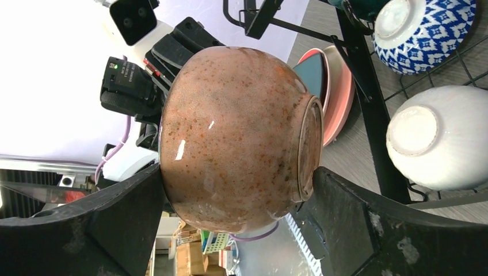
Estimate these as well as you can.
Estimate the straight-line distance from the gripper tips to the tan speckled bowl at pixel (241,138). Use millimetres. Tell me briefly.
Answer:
38mm.
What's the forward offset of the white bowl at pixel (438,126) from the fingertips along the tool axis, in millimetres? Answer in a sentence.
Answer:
It's 76mm.
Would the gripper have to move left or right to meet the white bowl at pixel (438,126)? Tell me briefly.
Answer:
Right!
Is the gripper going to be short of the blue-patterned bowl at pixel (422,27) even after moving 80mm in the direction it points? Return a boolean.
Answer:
true
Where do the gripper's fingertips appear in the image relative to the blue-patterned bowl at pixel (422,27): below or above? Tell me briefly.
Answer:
The gripper's fingertips appear below the blue-patterned bowl at pixel (422,27) in the image.
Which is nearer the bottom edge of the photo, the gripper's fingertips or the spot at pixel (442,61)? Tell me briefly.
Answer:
The gripper's fingertips are nearer the bottom of the photo than the spot at pixel (442,61).
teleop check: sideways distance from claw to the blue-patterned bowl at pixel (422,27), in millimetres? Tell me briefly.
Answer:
Just about 204mm right.
